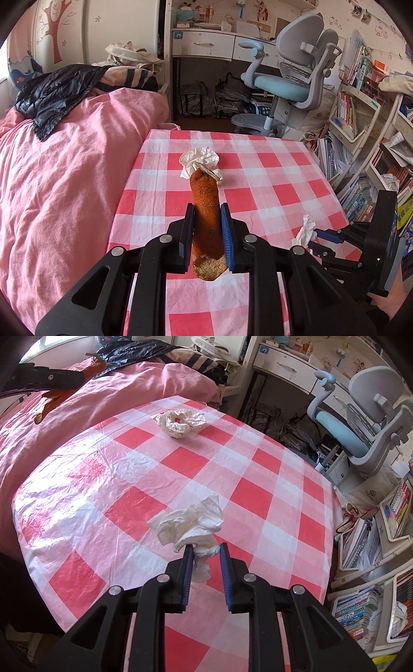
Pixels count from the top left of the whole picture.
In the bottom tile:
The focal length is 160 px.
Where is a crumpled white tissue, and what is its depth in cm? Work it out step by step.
Pixel: (191, 527)
Endpoints: (182, 508), (208, 579)
Size in pixels = sqrt((208 - 182)^2 + (579 - 508)^2) = 76 px
Real size ≈ 5.9 cm
Depth = focal length * real size / size in pixels = 160 * 5.9 / 76 = 12.4 cm
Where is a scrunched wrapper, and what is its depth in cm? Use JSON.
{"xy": [180, 422], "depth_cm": 25.6}
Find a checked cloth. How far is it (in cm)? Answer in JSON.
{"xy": [180, 470], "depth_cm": 21.5}
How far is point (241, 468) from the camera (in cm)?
24.5
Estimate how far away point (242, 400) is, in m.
0.971
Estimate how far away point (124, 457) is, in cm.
20.8
